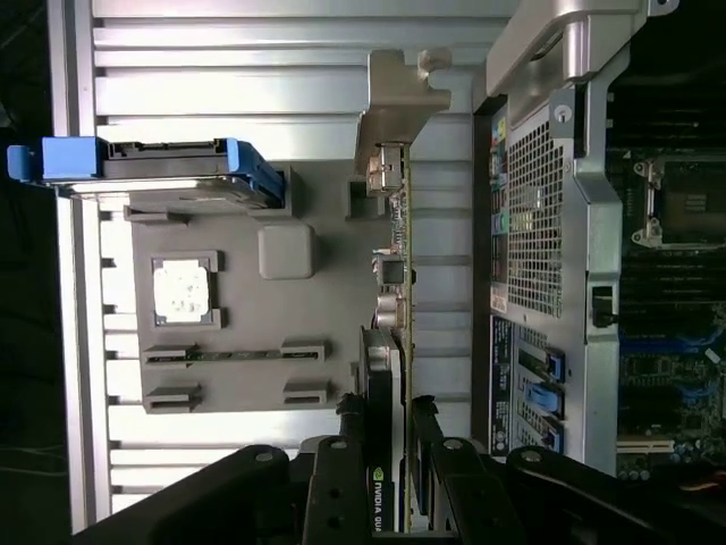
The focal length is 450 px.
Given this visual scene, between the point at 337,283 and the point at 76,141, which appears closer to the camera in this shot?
the point at 76,141

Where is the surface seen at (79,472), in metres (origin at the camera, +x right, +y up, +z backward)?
(-0.249, -0.172, -0.390)

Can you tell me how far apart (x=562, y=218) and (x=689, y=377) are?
0.24 metres

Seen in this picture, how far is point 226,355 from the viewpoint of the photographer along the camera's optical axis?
363mm

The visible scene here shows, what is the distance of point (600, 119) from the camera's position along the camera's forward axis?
22.3 centimetres

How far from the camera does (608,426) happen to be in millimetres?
215

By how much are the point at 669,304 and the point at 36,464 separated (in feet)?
5.20

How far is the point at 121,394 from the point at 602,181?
0.40m

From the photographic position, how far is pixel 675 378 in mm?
368

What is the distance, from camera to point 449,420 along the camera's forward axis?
38.5 cm

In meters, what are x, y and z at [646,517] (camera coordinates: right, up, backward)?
(0.051, -0.043, -0.080)

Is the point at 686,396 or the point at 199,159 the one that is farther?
the point at 686,396

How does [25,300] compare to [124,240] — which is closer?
[124,240]

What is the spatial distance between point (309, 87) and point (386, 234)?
13.8cm

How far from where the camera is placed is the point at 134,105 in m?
0.37

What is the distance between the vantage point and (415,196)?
376mm

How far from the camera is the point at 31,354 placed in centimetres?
122.1

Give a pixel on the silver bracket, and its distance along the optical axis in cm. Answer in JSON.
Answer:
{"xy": [403, 97], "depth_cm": 12.1}
